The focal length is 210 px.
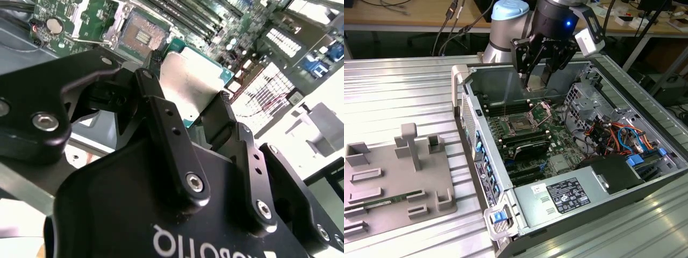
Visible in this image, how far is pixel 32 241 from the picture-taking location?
13.22 inches

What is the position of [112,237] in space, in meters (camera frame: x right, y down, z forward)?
(-0.014, 0.027, 0.053)

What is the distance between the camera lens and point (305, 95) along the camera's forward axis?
0.678 feet

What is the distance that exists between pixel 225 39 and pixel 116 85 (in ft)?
0.83

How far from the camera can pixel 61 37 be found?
308 millimetres

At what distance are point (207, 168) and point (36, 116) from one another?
0.07 m

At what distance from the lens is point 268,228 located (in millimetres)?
72

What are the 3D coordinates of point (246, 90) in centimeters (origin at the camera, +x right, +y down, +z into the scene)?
(13.5, -6.7, 37.7)

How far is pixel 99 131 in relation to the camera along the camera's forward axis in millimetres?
262

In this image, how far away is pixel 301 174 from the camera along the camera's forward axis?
540mm

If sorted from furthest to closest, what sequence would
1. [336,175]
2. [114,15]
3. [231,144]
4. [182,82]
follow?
[336,175], [114,15], [182,82], [231,144]

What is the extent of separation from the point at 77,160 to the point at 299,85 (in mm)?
423

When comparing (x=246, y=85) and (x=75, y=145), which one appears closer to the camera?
(x=75, y=145)

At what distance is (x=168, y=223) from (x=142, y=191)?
0.01 meters

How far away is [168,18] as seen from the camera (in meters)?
0.29

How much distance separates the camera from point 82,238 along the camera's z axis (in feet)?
0.16

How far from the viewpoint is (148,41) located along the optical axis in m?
0.31

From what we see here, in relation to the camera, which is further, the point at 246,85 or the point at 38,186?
the point at 246,85

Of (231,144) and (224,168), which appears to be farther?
(231,144)

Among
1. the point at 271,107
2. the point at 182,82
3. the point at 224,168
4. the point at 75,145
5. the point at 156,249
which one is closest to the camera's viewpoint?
the point at 156,249

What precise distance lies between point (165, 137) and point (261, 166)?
2.00 inches

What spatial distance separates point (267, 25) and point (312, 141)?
0.28 metres

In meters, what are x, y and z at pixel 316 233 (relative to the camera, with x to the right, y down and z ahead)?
(0.061, 0.044, 0.088)
